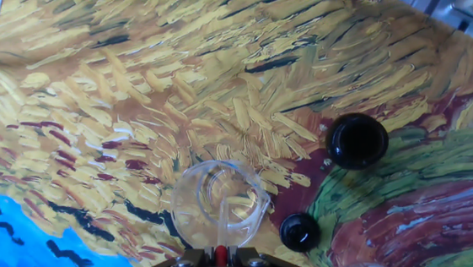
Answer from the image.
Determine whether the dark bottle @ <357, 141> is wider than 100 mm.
No.
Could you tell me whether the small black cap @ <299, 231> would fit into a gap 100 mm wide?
Yes.
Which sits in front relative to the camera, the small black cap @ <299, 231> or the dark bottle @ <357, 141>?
That would be the dark bottle.
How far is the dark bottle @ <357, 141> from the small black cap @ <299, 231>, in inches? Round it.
5 in
